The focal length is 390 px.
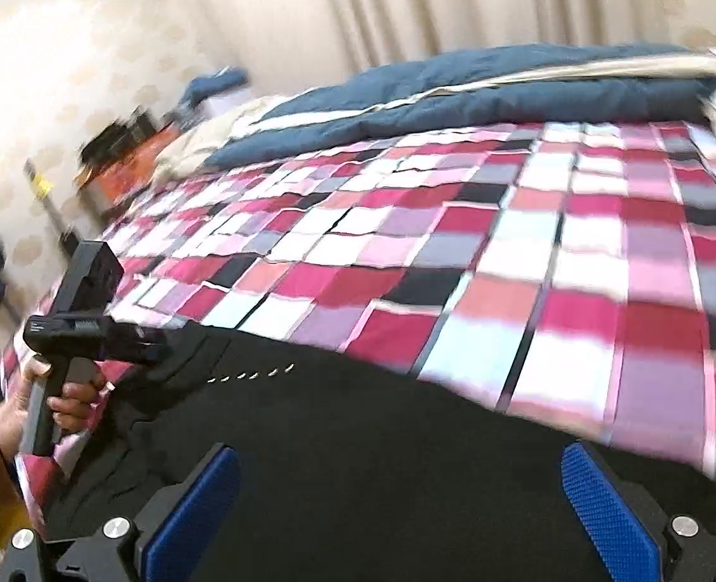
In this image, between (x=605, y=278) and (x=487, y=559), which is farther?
(x=605, y=278)

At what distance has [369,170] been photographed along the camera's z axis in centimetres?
66.5

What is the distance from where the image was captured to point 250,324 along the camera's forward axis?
16.00 inches

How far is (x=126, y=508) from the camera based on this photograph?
0.808ft

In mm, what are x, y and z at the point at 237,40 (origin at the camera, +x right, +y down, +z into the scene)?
(-720, -1438, 1824)

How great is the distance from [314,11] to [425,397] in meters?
1.830

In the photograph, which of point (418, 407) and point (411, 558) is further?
point (418, 407)

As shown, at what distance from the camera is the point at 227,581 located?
0.182 meters

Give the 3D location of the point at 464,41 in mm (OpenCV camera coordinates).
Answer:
(393, -1031, 1317)

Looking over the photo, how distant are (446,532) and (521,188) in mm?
422

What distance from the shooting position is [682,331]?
0.218 metres

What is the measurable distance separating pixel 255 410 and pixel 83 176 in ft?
6.956

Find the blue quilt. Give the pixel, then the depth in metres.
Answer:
(463, 89), 0.717 metres

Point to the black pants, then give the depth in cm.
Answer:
(374,430), 23.2 cm

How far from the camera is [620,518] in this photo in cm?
6.2

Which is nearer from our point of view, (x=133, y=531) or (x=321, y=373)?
(x=133, y=531)

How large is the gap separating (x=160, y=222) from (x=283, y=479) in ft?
2.996

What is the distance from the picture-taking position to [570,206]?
0.396m

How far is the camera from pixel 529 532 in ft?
0.494
